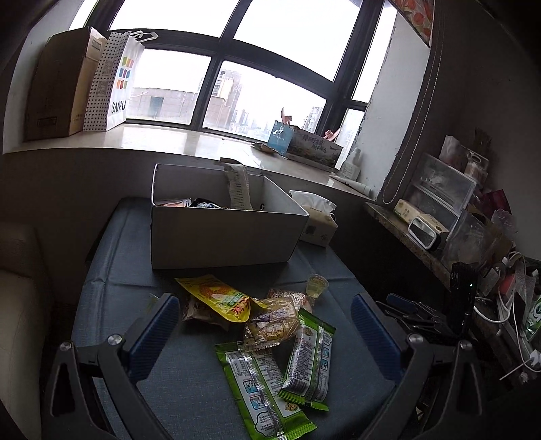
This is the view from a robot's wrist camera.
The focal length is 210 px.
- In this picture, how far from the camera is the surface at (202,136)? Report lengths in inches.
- 31.6 in
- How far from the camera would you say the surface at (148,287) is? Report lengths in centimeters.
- 27.7 cm
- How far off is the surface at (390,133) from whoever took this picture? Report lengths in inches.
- 28.6 in
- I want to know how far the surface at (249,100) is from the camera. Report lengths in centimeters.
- 93.3 cm
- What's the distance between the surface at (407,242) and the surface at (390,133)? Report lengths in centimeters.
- 50.1 cm
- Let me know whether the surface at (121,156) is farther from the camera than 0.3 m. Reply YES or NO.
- YES
